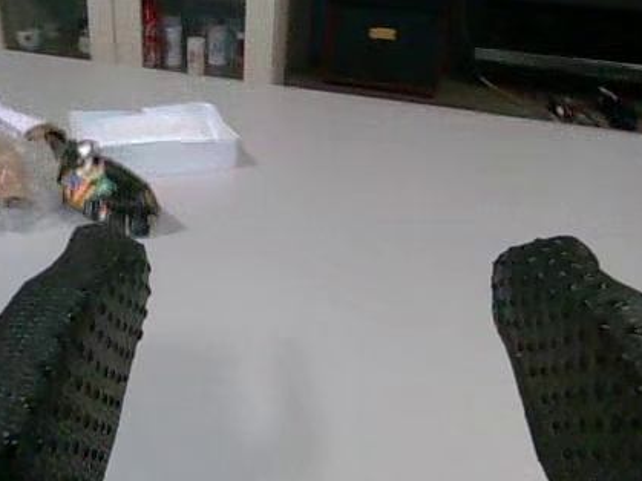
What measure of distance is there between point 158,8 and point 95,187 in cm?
94.0

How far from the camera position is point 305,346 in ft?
1.151

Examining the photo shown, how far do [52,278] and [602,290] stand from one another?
0.071 metres

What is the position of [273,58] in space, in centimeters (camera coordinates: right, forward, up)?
(-9.7, 121.7, 36.4)

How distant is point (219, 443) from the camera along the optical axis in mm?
285

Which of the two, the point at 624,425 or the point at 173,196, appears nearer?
the point at 624,425

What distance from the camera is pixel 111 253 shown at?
3.42 inches

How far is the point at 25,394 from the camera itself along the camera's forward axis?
6.0 cm

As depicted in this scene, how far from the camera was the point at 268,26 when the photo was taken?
3.882ft

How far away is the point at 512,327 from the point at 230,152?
489 millimetres

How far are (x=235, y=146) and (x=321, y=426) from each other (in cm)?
32.5

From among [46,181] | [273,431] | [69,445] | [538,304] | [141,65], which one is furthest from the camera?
[141,65]

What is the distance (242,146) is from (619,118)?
33.07 inches

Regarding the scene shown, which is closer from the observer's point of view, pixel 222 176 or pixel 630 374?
pixel 630 374

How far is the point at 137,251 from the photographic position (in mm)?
96

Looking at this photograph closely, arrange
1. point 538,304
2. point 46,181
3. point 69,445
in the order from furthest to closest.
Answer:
point 46,181
point 538,304
point 69,445

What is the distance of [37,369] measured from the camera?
6.2cm

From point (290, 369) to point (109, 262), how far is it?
25.8 centimetres

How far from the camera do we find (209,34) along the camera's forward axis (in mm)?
1272

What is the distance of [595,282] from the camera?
0.084m

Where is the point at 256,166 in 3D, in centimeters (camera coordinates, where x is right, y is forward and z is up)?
(-6.2, 58.0, 7.0)

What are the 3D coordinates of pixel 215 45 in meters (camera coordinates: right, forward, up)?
(-0.227, 1.284, 0.416)
